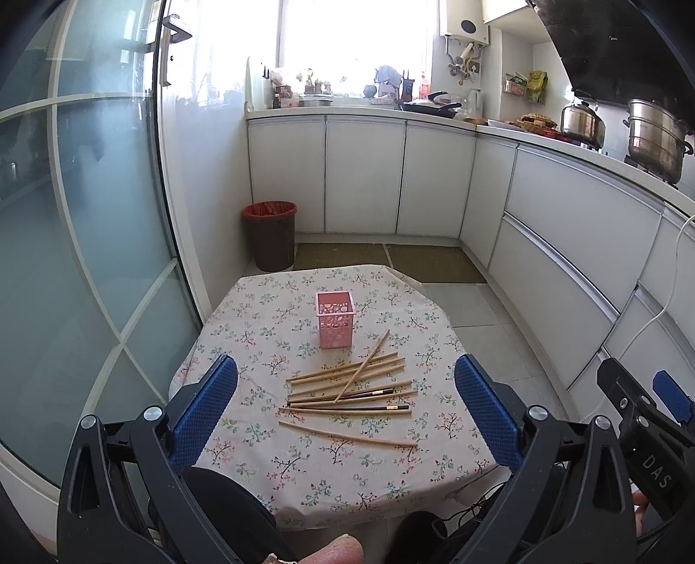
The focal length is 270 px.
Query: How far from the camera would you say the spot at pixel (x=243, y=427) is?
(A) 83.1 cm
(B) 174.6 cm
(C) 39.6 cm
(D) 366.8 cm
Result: C
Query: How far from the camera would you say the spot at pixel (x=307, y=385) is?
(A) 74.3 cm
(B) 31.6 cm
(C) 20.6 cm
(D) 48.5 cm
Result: D
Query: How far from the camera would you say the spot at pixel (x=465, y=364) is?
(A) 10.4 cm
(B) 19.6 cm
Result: A
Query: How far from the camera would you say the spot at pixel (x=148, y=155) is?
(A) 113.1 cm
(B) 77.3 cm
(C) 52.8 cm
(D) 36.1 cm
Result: D
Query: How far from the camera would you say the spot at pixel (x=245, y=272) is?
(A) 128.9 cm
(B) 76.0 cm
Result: A
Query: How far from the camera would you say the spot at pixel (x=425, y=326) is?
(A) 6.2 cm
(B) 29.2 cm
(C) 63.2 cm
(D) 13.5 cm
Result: C
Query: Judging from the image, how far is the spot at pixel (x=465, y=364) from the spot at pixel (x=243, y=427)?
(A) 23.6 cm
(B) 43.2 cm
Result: B
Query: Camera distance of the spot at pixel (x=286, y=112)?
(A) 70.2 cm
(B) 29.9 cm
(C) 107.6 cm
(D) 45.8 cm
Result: C
